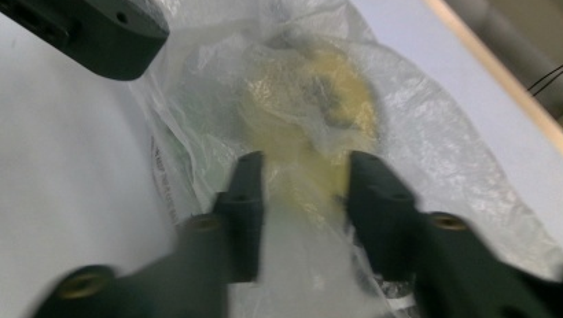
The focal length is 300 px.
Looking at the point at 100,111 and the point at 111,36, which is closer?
the point at 111,36

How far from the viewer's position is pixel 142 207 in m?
0.188

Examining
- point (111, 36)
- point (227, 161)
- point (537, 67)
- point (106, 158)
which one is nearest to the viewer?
point (111, 36)

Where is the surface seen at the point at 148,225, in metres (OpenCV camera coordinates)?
(-0.082, 0.041, 0.184)

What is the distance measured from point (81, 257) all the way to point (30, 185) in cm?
5.8

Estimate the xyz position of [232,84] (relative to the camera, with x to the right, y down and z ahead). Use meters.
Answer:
(-0.029, -0.044, 0.174)

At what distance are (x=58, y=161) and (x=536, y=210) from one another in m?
0.369

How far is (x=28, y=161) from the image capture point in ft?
0.623

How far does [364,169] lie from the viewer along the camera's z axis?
0.295 ft

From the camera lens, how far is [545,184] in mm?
266

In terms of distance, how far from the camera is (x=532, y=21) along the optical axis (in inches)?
49.16

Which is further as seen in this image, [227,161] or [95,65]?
[227,161]

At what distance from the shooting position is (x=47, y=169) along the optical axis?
0.190 m

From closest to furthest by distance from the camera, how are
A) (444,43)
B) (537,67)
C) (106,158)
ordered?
(106,158)
(444,43)
(537,67)

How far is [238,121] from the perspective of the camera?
0.171 m

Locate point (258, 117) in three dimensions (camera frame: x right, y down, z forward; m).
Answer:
(-0.013, -0.024, 0.170)

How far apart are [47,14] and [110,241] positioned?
143 millimetres

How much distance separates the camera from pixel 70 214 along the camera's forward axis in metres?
0.181

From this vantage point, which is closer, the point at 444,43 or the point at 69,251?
the point at 69,251

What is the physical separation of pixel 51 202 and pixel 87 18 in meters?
0.155

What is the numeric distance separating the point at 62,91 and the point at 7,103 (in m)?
0.033

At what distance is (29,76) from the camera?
21.4 cm

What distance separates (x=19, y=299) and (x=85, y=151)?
3.57 inches
